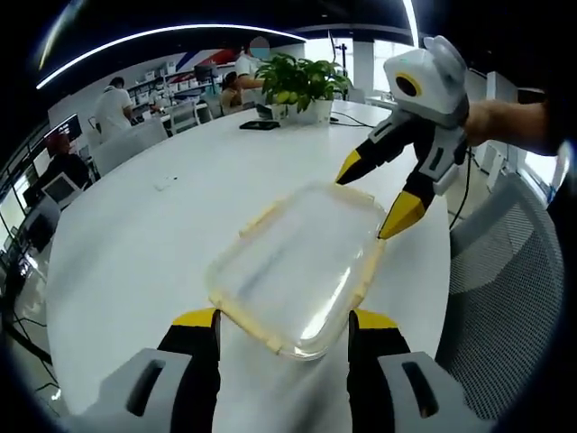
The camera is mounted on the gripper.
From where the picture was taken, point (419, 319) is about 153 mm away.
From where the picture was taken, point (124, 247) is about 249 mm away.
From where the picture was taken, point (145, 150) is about 742 mm away.
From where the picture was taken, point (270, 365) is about 139 mm away.
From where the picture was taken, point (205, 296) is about 193 mm away.
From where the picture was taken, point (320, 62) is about 534 mm away.
